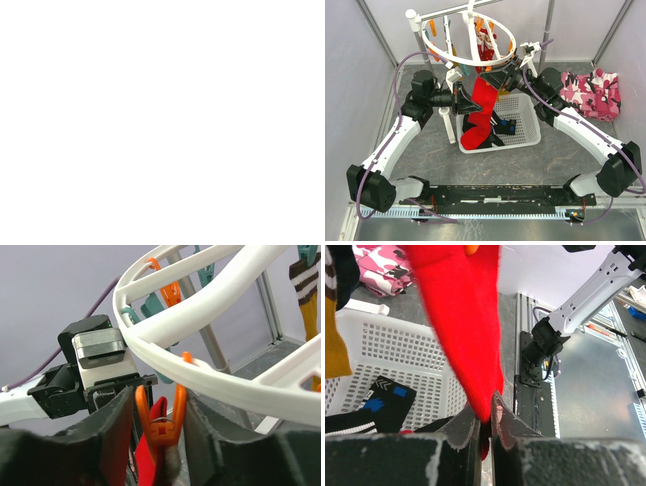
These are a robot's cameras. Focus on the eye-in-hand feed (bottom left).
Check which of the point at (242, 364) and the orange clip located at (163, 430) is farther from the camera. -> the point at (242, 364)
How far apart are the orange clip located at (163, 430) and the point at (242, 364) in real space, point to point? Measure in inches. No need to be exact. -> 28in
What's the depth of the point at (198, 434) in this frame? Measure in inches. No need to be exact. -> 3in
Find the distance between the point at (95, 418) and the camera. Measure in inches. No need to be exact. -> 4in
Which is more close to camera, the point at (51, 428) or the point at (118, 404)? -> the point at (118, 404)
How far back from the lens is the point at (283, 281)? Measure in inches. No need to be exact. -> 27in
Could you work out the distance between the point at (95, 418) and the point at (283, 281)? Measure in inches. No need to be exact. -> 30in
